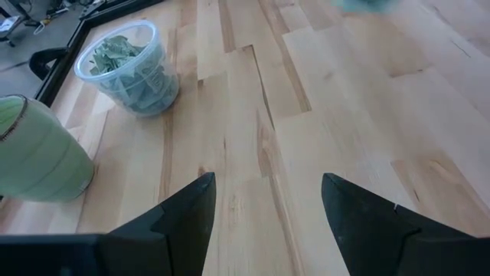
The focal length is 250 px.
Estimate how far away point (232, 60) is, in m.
0.354
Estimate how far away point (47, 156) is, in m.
0.234
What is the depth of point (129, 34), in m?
0.314
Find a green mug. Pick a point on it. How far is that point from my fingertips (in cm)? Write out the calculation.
Where the fingertips would meet: at (270, 184), depth ≈ 11.0 cm
Green mug: at (47, 165), depth ≈ 23.6 cm
Ahead = object depth − fingertip depth = 23.6 − 11.0 = 12.6 cm
Right of the fingertips ≈ -20.2 cm
Down from the fingertips ≈ 0.5 cm
Straight-line distance = √(ahead² + right² + down²) = √(12.6² + (-20.2)² + 0.5²) = 23.8 cm
